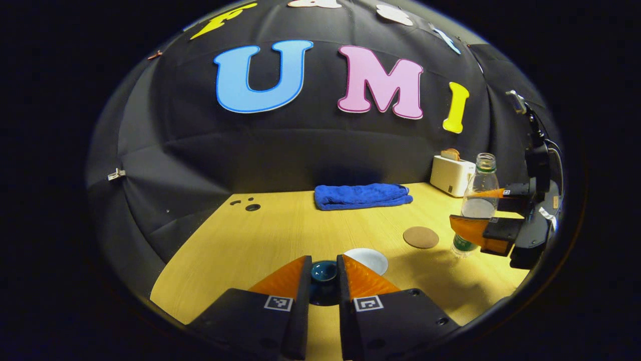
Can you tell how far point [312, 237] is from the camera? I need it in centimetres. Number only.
38.0
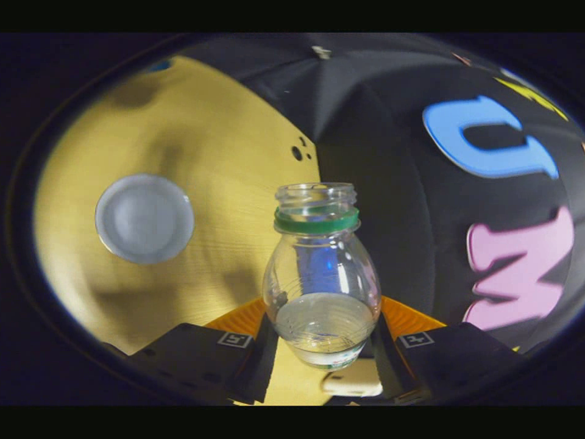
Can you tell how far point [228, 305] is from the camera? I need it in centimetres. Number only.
20.0
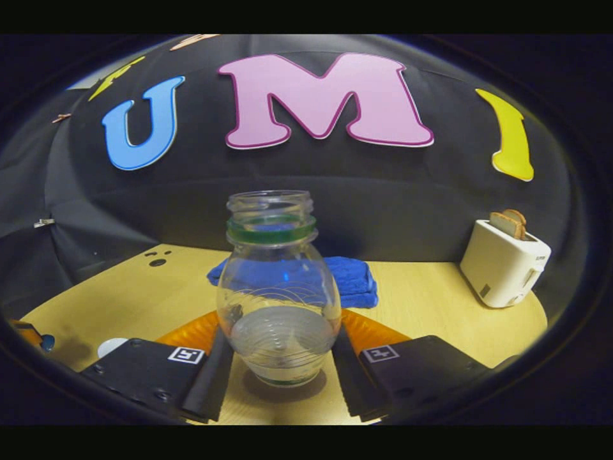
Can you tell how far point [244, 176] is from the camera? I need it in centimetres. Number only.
35.4
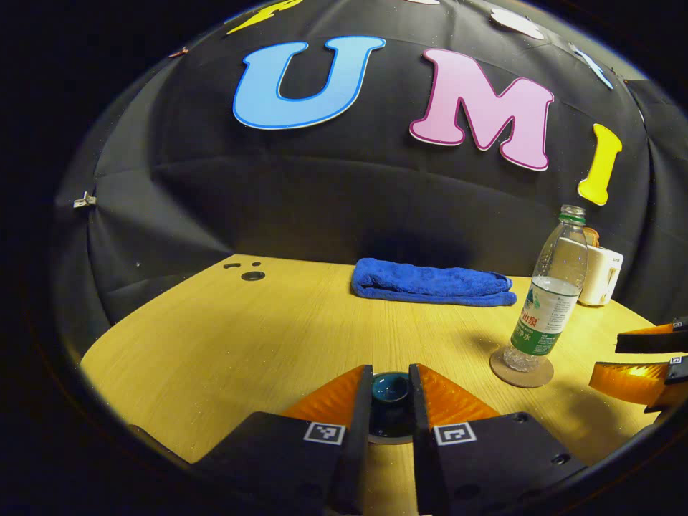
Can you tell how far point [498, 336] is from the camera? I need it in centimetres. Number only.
27.9
